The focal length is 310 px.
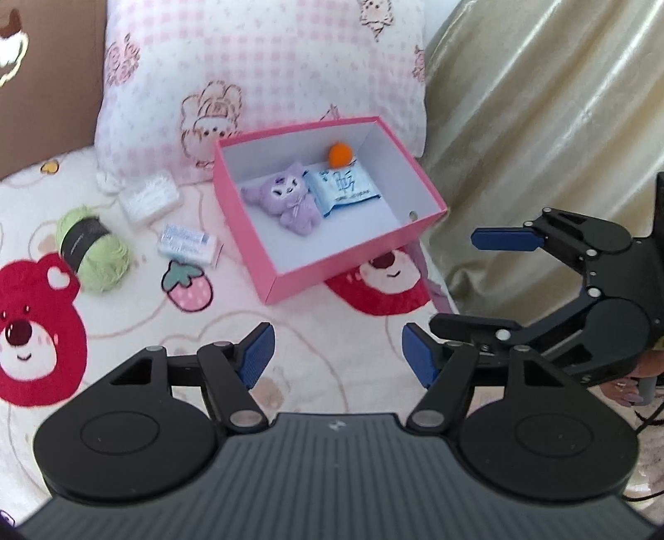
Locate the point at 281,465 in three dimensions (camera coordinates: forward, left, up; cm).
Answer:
(5.0, 1.0, -4.0)

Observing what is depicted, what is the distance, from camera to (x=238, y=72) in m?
0.392

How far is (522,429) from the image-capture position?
0.174 feet

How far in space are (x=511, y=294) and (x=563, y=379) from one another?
0.706 metres

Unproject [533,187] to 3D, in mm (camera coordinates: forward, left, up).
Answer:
(599, -460, 166)

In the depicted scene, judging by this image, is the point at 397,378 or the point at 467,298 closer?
the point at 397,378

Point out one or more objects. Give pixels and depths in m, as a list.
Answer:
- pink checked pillow [257,62]: 0.397 m
- bed [332,307]: 0.438 m

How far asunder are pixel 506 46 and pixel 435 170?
16.89 inches

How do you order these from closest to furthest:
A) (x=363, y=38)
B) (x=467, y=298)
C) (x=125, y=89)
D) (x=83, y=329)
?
(x=83, y=329) < (x=125, y=89) < (x=363, y=38) < (x=467, y=298)

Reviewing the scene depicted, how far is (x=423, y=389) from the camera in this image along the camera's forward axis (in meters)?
0.422

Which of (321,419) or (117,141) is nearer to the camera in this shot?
(321,419)

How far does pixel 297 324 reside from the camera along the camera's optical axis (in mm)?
409

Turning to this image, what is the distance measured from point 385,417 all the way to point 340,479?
2.1 centimetres

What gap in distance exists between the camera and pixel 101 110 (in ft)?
1.125

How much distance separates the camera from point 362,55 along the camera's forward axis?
1.542ft

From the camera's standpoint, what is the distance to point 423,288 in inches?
20.05

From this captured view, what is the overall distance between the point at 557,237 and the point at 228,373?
8.77 inches

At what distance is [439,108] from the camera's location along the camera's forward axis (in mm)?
763
